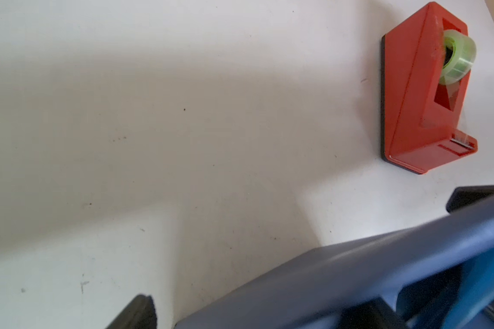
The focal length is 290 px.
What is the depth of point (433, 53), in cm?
28.0
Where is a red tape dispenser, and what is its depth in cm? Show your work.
Pixel: (427, 49)
Opposite edges: (427, 4), (430, 169)
Apparent size = √((430 − 427)² + (169 − 4)²) = 165 px
Actual size ≈ 15.9 cm
Depth = focal length × actual size ÷ apparent size = 290 × 15.9 ÷ 165 = 27.9 cm
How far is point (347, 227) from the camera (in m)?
0.262
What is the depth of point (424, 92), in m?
0.278
